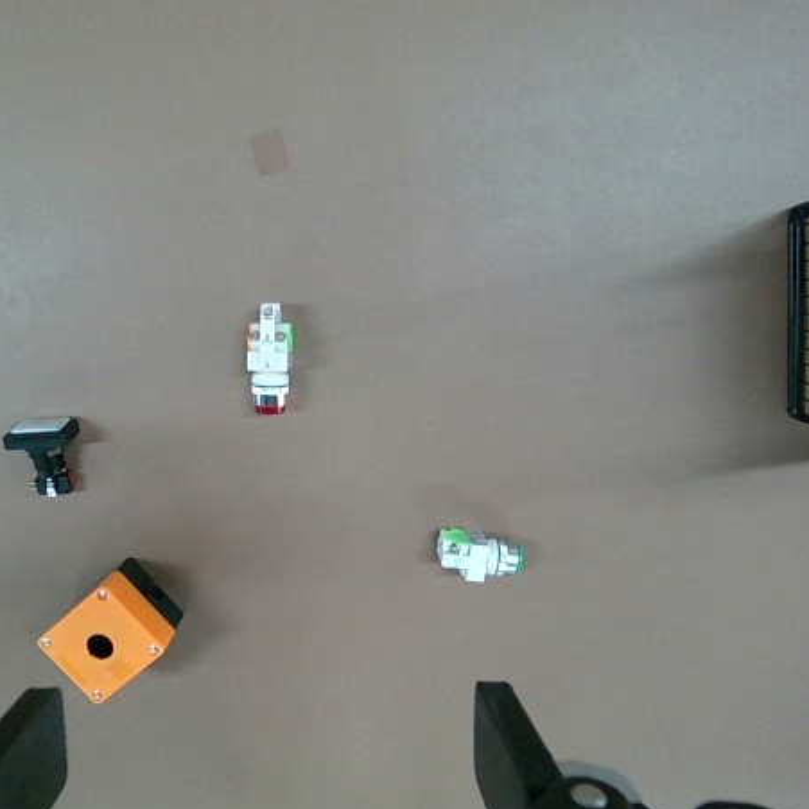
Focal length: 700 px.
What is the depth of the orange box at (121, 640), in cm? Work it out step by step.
Actual size ≈ 7.0 cm
Opposite edges: (84, 599), (144, 666)
Apparent size = √((144 - 84)² + (666 - 599)²) = 90 px
Depth = focal length × actual size / apparent size = 700 × 7.0 / 90 = 54.4 cm
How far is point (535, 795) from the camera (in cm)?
11.3
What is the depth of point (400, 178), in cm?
51.3
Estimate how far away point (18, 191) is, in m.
0.532
